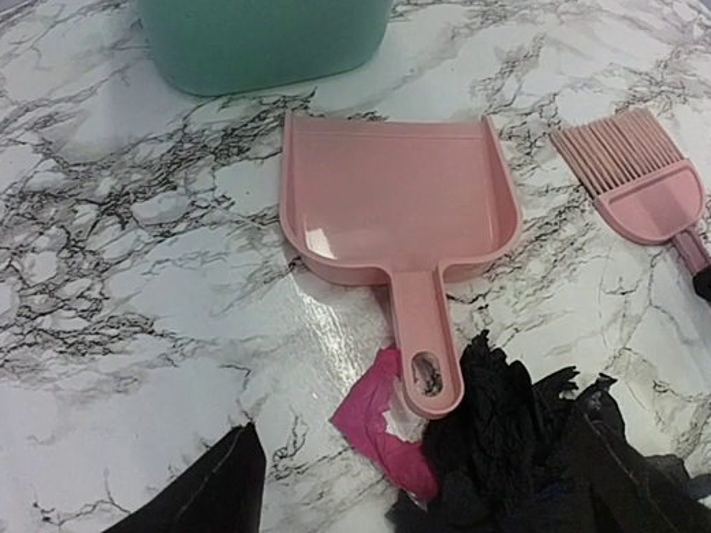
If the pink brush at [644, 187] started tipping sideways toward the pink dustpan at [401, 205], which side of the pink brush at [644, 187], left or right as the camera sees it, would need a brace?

left

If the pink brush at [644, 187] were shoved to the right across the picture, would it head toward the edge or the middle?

the edge

